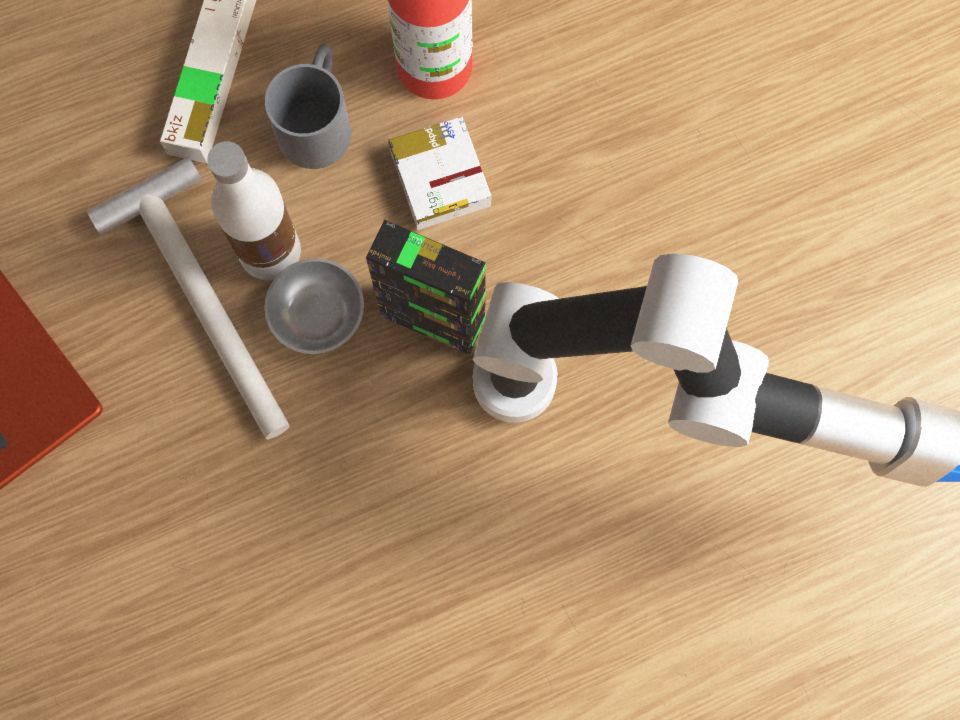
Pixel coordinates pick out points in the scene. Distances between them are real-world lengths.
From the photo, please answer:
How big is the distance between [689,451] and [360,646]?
1.148ft

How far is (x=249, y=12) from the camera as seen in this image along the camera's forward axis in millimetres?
1372

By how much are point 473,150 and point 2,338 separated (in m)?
0.479

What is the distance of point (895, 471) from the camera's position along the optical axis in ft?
3.393

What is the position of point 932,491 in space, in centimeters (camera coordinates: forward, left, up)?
(126.5, -41.7, -12.1)

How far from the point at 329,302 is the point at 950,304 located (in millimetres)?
591

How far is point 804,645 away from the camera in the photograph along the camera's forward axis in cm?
123.2

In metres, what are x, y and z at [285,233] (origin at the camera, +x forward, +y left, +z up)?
(1.238, 0.175, 0.114)

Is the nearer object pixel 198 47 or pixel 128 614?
pixel 128 614

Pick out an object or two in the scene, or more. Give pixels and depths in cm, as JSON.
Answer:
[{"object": "bottle", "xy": [251, 213], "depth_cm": 116.4}, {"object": "hammer", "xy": [192, 281], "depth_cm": 129.0}]

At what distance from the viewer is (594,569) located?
1.249 metres

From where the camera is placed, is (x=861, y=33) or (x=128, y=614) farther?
(x=861, y=33)

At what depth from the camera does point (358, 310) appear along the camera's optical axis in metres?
1.286

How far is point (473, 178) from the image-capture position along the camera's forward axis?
1.309 meters

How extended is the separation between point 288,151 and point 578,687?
569 mm

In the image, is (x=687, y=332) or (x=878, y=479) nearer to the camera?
(x=687, y=332)

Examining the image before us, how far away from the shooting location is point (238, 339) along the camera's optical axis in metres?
1.282

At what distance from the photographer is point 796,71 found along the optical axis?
1.367 m
